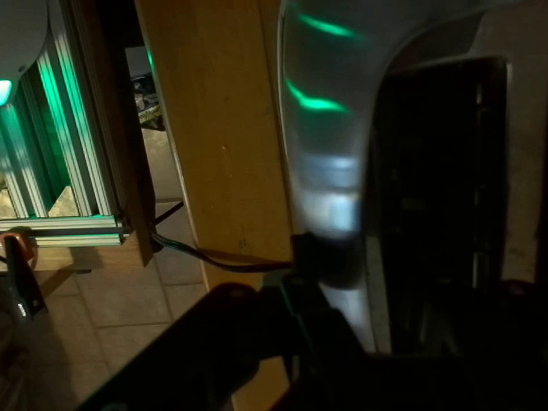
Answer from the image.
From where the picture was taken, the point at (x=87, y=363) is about 150.8 cm away.
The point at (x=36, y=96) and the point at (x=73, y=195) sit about 10.5 cm from each other.
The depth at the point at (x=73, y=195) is 44.0 cm.
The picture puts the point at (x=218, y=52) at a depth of 27.6 cm.
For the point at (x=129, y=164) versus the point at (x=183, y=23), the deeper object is the point at (x=129, y=164).
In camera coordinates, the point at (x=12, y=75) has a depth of 38.4 cm.
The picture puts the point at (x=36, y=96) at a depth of 42.2 cm.
